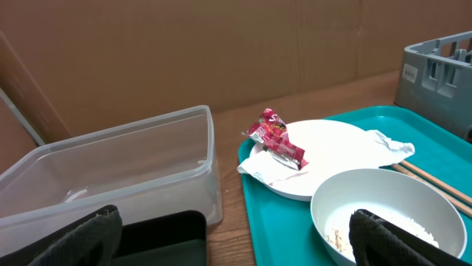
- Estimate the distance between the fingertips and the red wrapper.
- About 11.7 in from the red wrapper.
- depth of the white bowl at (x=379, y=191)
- The camera is 10.1 in from the white bowl at (x=379, y=191).
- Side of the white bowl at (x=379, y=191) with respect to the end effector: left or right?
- Hmm, right.
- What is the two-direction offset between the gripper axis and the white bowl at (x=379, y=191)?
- The sideways and vertical offset from the gripper's axis to the white bowl at (x=379, y=191) is 6.1 in to the right and 3.8 in down.
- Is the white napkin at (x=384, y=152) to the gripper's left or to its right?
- I'm going with right.
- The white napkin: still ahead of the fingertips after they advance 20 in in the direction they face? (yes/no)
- no
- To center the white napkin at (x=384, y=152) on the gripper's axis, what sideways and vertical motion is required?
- To center the white napkin at (x=384, y=152) on the tool axis, the gripper moves 7.4 in to the right and 3.2 in down.
